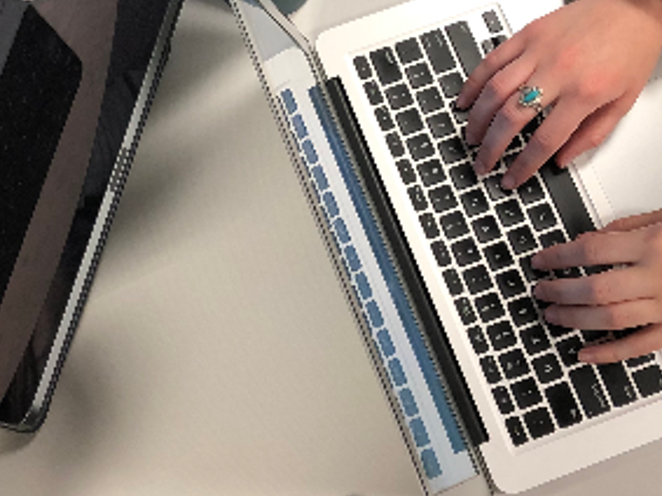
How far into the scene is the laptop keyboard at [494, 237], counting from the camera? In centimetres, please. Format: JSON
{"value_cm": 78.0}
